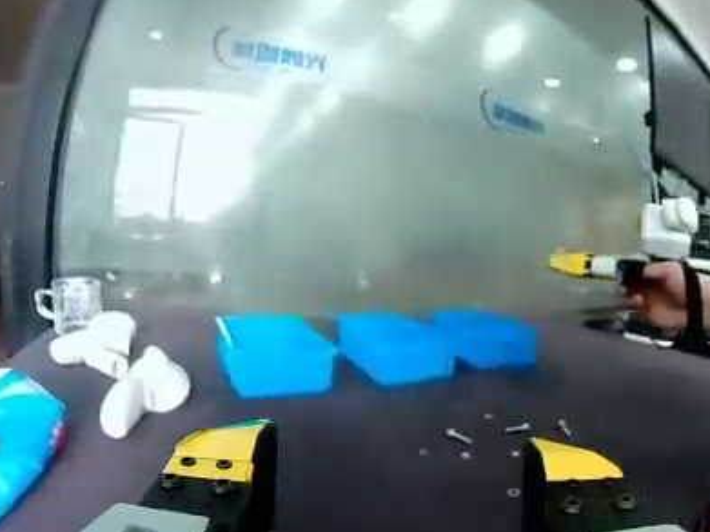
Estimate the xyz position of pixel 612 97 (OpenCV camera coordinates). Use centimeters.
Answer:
(92.7, -63.4, 108.2)

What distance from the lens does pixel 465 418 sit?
364 mm

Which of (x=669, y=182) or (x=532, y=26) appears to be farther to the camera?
(x=532, y=26)

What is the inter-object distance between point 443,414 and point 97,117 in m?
0.762

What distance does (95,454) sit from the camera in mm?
230

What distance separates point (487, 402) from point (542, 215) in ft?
2.516

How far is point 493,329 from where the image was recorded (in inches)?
25.43

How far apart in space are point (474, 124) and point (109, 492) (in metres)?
0.968

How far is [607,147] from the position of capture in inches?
42.92

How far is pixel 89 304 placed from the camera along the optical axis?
0.461m

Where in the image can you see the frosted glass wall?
(355, 157)

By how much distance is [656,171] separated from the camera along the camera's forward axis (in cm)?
72.3

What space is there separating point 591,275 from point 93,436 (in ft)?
1.802

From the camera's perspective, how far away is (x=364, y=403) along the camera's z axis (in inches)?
15.52

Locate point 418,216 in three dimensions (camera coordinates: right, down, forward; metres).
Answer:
(0.141, -0.110, 0.850)

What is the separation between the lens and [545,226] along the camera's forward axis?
100.6cm

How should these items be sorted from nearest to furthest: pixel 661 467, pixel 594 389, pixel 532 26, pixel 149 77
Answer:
pixel 661 467, pixel 594 389, pixel 149 77, pixel 532 26

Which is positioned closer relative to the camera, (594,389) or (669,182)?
(594,389)

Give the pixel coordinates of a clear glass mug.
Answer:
(69,304)
